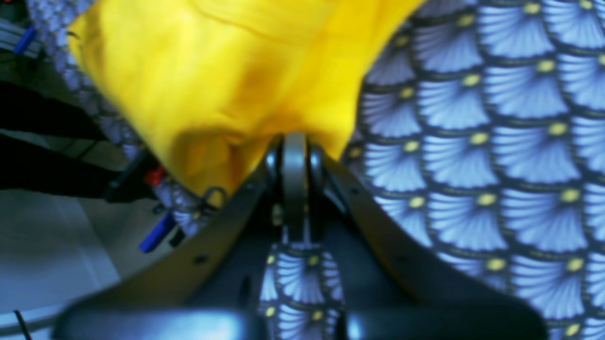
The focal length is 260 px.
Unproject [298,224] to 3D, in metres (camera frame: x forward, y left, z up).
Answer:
(0.099, 0.002, -0.021)

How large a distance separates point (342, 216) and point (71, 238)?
1.65 meters

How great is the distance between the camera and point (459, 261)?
0.12 meters

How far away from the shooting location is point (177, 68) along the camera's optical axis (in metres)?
0.11

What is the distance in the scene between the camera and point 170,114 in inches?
4.42

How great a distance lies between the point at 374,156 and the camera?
13.4 centimetres

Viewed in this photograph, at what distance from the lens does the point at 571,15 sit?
0.11 m

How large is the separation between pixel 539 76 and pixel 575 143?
3.2 centimetres

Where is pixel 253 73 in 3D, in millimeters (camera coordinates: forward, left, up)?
(107, 21, 40)

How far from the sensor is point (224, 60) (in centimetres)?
10.4

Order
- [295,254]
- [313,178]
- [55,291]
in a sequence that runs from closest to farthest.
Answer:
[313,178] → [295,254] → [55,291]

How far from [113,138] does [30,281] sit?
135.4cm

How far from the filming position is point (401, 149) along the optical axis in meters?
0.13

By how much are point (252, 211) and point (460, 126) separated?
104mm

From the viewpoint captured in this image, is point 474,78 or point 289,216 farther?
point 474,78

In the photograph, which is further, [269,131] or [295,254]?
[295,254]

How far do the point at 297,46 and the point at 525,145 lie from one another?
106mm

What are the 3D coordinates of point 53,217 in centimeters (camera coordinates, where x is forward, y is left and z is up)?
(126.6, 123.7, -23.2)

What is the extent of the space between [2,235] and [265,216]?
1669 millimetres

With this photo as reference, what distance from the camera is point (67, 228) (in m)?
1.26

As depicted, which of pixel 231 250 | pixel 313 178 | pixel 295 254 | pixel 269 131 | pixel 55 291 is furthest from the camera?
pixel 55 291

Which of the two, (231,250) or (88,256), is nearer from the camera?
(231,250)

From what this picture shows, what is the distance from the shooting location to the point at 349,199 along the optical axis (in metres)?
0.08
